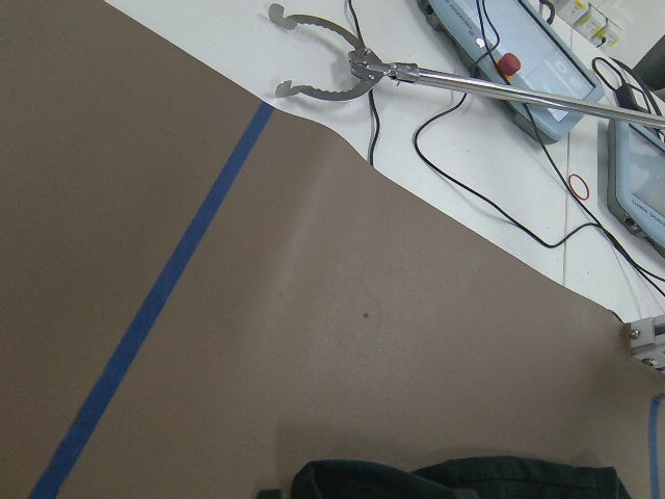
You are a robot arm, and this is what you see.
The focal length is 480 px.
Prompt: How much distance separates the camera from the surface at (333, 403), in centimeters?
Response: Estimated at 28.4 centimeters.

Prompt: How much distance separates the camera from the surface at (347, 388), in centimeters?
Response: Estimated at 29.2 centimeters.

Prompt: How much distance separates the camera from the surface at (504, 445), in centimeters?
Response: Estimated at 32.8 centimeters.

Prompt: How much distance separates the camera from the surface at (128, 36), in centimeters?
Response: Estimated at 32.0 centimeters.

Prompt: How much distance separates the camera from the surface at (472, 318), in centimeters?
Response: Estimated at 36.0 centimeters.

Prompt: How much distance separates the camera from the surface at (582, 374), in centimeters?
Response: Estimated at 39.0 centimeters.

